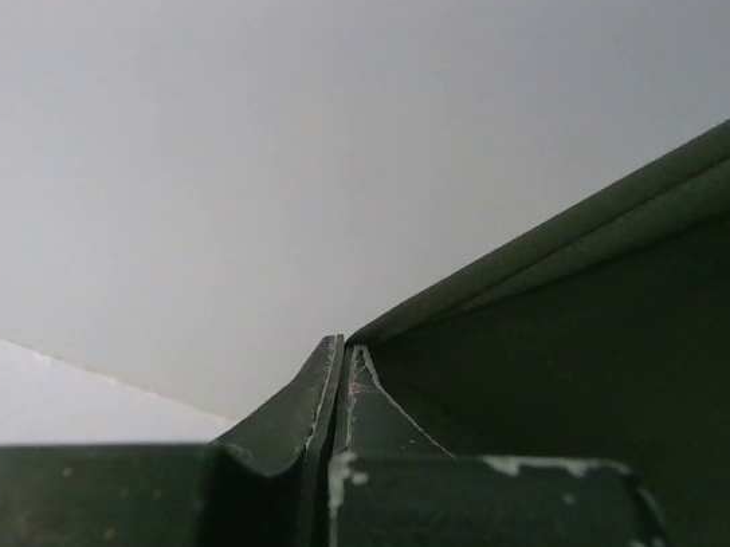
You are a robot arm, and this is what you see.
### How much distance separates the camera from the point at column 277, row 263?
37.1 centimeters

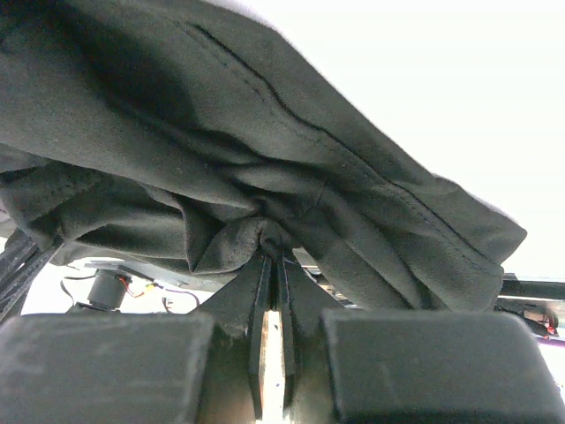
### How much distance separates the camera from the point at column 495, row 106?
8.2 centimeters

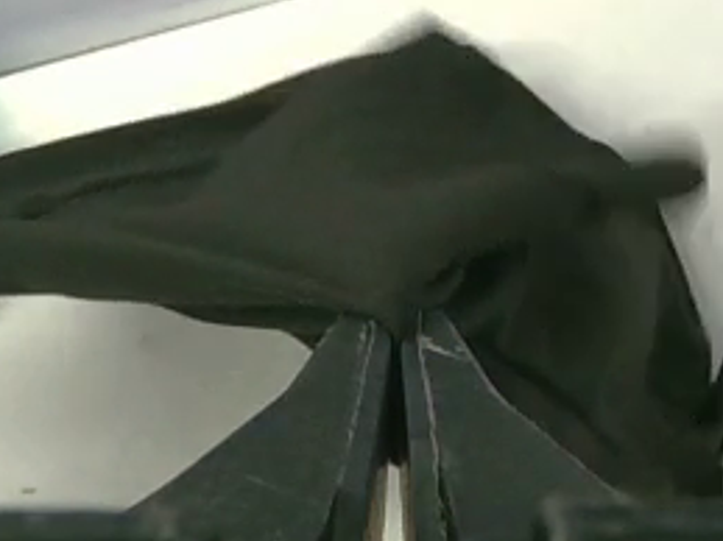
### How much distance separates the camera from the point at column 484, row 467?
8.9 centimeters

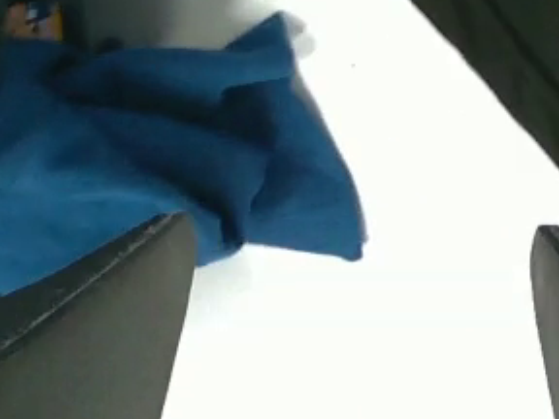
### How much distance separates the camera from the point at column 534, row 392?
28.3 centimeters

